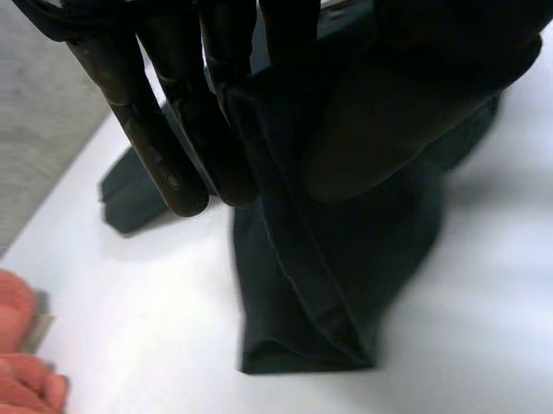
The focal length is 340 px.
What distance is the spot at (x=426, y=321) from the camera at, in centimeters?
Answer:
20.1
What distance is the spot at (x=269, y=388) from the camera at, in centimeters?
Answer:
22.7
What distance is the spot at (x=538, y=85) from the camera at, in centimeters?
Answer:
24.2
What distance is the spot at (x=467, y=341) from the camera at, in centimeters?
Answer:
18.7
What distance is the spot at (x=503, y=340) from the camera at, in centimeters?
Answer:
17.9
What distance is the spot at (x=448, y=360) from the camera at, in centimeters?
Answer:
18.7
